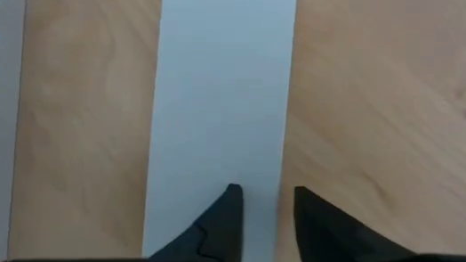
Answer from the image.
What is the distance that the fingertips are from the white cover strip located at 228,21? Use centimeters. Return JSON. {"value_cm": 6.9}
